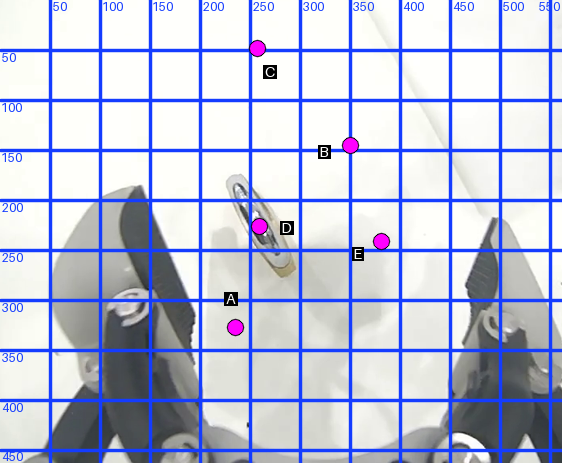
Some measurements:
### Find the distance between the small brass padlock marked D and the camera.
15.1cm

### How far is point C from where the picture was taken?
19.4cm

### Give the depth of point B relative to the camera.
18.9cm

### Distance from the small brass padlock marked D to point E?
6.7cm

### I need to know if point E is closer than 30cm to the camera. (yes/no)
Yes

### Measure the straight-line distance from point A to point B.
10.4cm

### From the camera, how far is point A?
18.6cm

